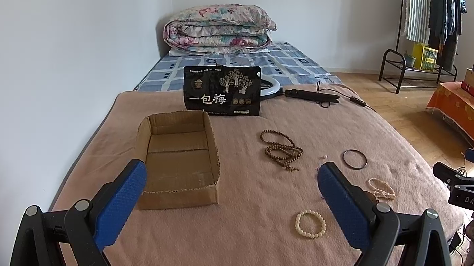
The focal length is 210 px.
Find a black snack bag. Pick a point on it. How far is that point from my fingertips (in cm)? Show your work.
Where the fingertips would meet: pixel (229, 157), depth ~ 13.1 cm
Black snack bag: pixel (217, 89), depth ~ 62.6 cm
Ahead = object depth - fingertip depth = 62.6 - 13.1 = 49.5 cm
Right of the fingertips ~ -3.9 cm
Down from the fingertips ~ -7.7 cm
Total distance = sqrt(ahead**2 + right**2 + down**2) = sqrt(49.5**2 + (-3.9)**2 + (-7.7)**2) = 50.2 cm
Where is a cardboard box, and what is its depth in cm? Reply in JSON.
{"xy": [176, 145], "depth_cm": 50.4}
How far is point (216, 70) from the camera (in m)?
0.61
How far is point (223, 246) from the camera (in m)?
0.28
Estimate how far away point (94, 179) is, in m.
0.38
